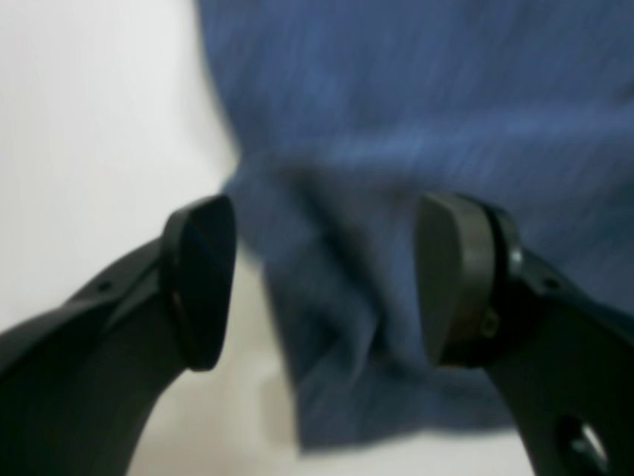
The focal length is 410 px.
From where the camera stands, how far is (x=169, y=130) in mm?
219

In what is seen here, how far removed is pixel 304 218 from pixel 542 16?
0.124 metres

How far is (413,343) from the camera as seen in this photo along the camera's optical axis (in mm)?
170

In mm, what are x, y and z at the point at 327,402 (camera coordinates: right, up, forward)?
(5, -75, 185)

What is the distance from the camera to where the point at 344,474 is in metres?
0.190

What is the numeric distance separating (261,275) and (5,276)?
0.605 feet

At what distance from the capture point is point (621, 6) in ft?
0.473

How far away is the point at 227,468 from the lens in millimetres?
207

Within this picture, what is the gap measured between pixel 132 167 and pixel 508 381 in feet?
0.700

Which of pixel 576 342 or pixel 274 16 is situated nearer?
pixel 576 342

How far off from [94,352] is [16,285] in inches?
9.55

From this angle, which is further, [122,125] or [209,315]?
[122,125]

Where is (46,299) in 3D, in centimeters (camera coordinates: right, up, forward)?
(-16.2, -3.7, 25.2)

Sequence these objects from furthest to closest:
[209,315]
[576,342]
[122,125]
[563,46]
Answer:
[122,125]
[563,46]
[209,315]
[576,342]

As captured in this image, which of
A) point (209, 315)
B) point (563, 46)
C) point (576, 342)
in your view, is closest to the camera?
point (576, 342)

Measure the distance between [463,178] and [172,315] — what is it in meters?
0.122

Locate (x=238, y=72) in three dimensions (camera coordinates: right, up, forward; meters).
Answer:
(-0.037, 0.079, 0.199)

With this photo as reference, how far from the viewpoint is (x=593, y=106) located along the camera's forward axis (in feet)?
0.492

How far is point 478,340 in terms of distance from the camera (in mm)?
84

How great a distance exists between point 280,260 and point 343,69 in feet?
0.295

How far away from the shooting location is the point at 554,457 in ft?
0.232

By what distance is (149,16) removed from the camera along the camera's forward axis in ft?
0.732
